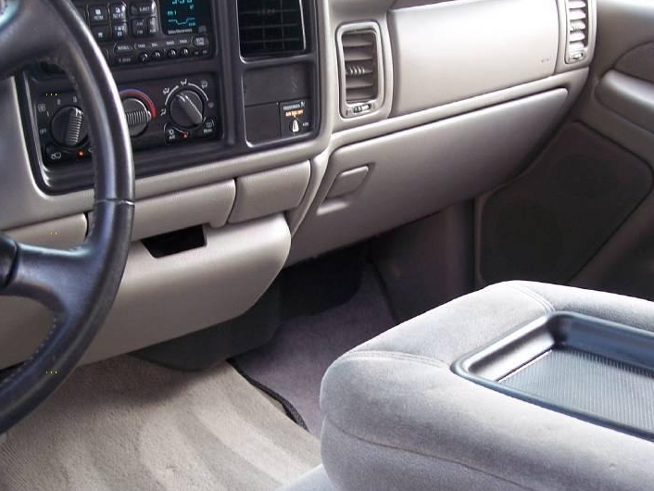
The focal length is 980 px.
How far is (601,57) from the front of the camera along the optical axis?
88.4 inches

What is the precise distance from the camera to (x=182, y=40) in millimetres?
1368

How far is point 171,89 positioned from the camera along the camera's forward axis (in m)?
1.36

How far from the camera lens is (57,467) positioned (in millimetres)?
1809

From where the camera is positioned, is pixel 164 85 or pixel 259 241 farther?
pixel 259 241

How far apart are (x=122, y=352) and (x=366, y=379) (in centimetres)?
85

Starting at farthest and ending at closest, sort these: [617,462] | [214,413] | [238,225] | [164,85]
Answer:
[214,413]
[238,225]
[164,85]
[617,462]

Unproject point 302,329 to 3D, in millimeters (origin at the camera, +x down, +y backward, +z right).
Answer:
(199, -2318, -58)

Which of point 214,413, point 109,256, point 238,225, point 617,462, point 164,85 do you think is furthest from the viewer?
point 214,413

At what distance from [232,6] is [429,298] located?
47.7 inches

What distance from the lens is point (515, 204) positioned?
2.39 metres

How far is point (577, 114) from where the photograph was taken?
2.30 metres

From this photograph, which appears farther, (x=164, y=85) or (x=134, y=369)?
(x=134, y=369)

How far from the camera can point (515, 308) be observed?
3.52ft

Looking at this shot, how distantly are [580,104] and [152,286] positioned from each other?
122 cm

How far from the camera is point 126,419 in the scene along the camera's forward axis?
196 centimetres

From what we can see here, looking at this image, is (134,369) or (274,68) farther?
(134,369)

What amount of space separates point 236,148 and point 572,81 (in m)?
1.04

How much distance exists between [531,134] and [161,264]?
3.41 feet

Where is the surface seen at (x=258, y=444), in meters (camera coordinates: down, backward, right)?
(0.40, -1.98, -0.14)

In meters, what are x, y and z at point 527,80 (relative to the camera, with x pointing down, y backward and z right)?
(-0.35, -2.05, 0.42)

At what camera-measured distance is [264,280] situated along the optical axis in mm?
1750

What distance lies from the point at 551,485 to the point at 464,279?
1715 mm
